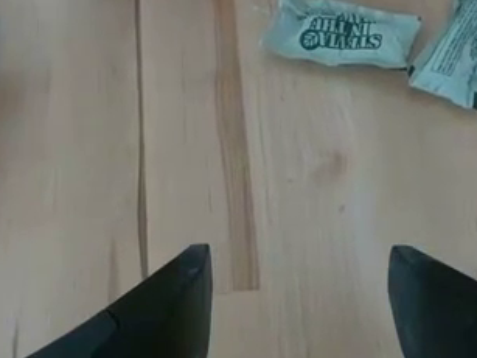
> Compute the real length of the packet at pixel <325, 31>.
Looks like 2.2 in.
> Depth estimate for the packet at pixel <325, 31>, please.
I'd estimate 8.1 in.
